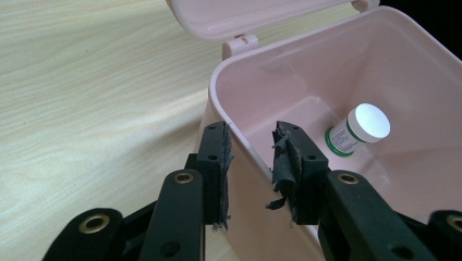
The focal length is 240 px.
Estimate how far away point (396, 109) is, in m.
0.244
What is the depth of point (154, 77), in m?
0.260
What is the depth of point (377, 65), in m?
0.242
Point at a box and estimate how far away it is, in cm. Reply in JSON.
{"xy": [369, 60], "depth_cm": 24.6}
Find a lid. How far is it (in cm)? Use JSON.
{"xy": [214, 19], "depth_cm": 12.6}
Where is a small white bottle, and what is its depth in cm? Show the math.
Pixel: (363, 128)
Edge pixels: (348, 114), (364, 144)
Apparent span = sqrt((364 - 348)**2 + (144 - 114)**2) = 34 px
True span ~ 3.5 cm
Distance = focal length * true span / apparent span = 240 * 3.5 / 34 = 24.7 cm
